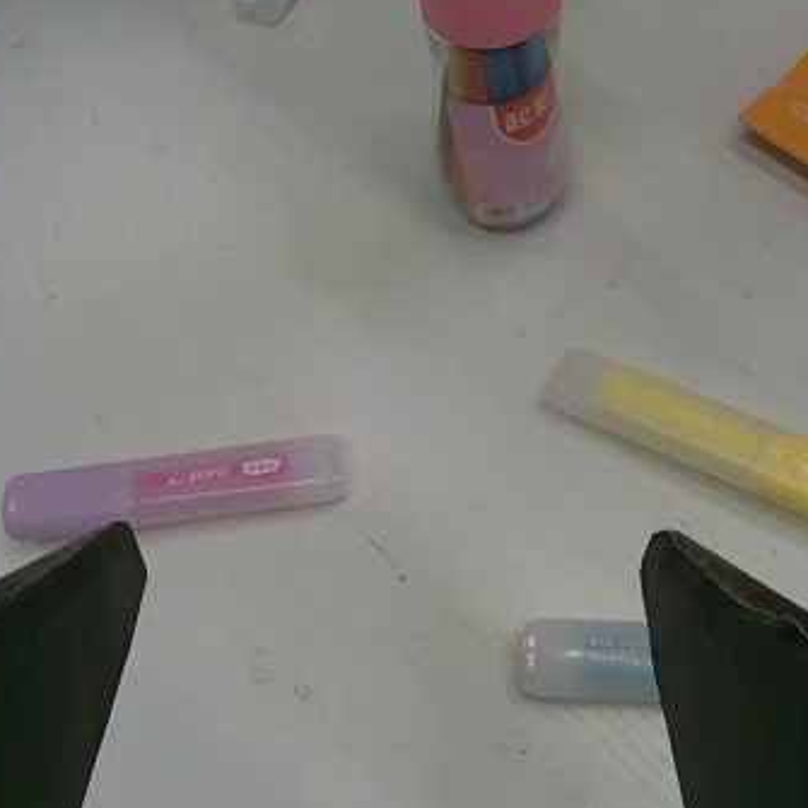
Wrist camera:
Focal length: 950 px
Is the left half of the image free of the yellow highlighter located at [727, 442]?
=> Yes
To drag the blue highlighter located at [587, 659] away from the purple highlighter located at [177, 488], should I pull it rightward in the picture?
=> Yes
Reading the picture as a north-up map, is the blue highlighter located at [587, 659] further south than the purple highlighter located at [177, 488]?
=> Yes
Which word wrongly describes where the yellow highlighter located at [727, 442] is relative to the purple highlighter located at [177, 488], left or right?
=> Left
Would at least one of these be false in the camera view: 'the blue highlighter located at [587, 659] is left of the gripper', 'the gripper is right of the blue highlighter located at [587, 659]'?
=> Yes
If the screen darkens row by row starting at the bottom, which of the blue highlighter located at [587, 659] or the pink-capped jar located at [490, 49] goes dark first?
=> The blue highlighter
